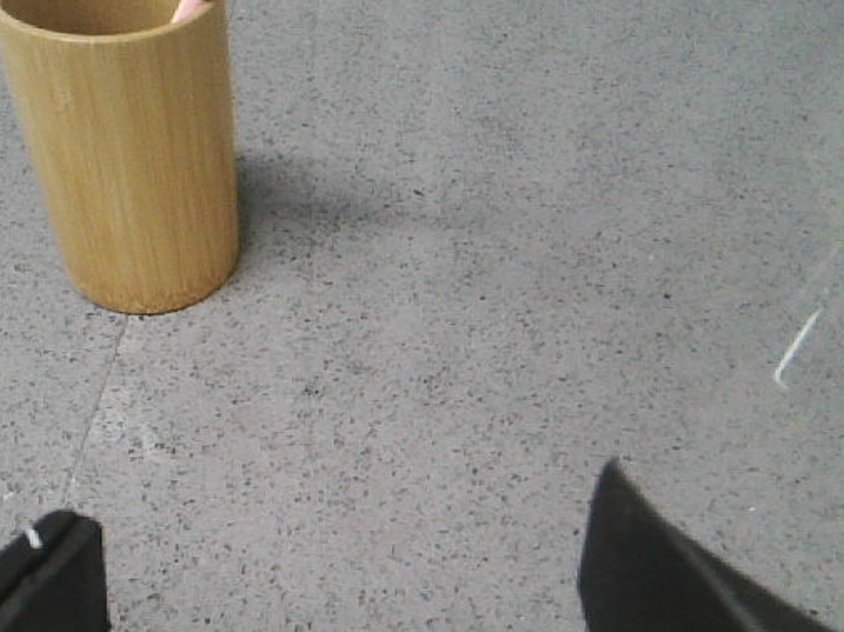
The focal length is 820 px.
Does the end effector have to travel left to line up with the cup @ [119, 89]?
Yes.
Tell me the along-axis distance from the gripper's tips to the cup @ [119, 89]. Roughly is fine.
7 inches.
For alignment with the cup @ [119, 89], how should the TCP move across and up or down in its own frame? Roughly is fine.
Left: 3 inches and up: 2 inches.
